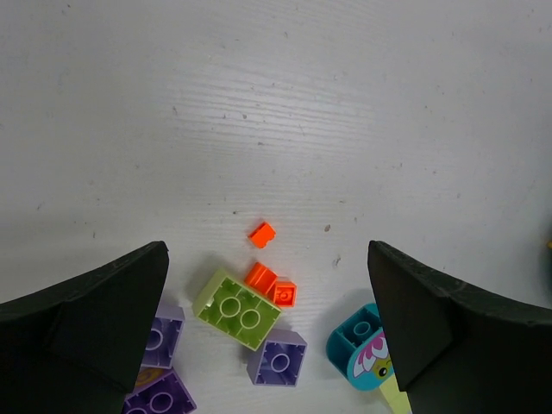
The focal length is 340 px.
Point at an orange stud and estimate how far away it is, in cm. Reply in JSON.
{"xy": [263, 233], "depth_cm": 22.6}
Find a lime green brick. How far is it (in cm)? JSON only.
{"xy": [227, 304], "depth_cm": 21.2}
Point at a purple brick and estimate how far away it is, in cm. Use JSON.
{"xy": [274, 364], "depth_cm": 22.8}
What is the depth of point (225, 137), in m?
0.216
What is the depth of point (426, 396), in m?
0.093
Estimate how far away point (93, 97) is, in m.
0.188
